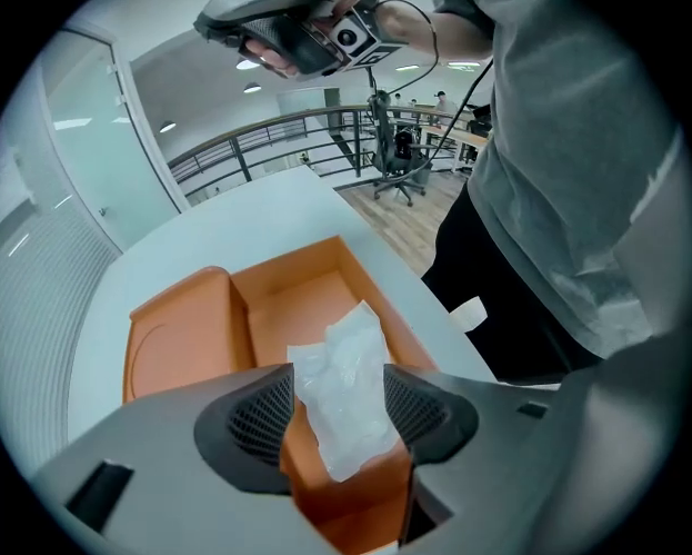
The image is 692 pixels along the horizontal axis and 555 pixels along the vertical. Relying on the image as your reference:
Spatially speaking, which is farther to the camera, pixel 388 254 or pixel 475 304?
pixel 475 304

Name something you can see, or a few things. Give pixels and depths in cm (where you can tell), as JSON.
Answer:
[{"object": "open orange plastic box", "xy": [298, 313], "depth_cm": 17.7}, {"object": "crinkled clear-white plastic bag", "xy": [344, 384]}]

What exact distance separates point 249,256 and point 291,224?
9.9 centimetres

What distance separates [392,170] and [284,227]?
72.23 inches

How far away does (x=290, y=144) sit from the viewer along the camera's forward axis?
1.832 metres

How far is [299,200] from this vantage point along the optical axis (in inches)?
14.08

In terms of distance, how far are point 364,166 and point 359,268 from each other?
2.635 m

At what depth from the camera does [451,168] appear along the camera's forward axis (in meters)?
2.498

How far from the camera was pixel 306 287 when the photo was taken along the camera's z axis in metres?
0.196

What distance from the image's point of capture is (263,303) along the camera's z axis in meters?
0.184

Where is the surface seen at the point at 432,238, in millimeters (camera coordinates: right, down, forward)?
(786, -354, 1405)

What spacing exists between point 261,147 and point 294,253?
2558 millimetres

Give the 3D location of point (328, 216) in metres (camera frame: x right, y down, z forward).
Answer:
(-0.033, -0.116, 0.304)

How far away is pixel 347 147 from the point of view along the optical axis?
1.970m

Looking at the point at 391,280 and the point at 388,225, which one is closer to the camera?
the point at 391,280

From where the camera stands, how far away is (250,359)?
134mm

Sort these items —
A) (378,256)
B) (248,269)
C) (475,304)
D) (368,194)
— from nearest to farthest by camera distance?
(248,269) → (378,256) → (475,304) → (368,194)

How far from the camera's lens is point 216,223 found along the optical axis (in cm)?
34.7
